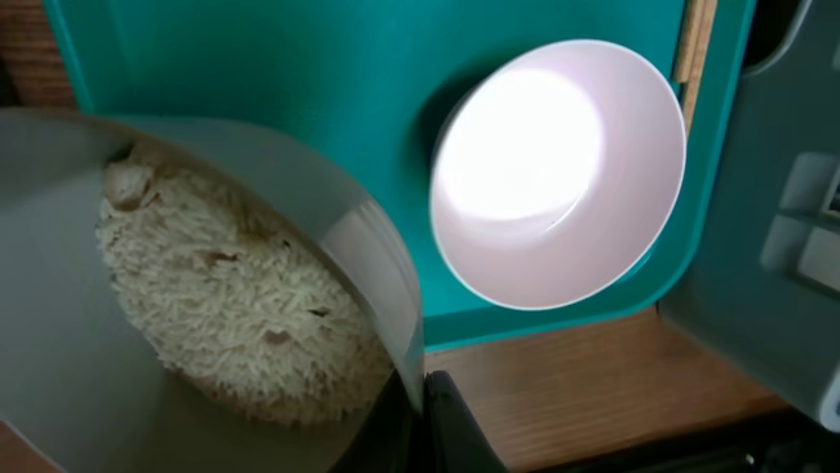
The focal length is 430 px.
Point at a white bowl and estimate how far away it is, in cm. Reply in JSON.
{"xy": [561, 153], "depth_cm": 22.2}
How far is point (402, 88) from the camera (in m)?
0.195
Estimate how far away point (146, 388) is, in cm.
12.4
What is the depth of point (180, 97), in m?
0.176
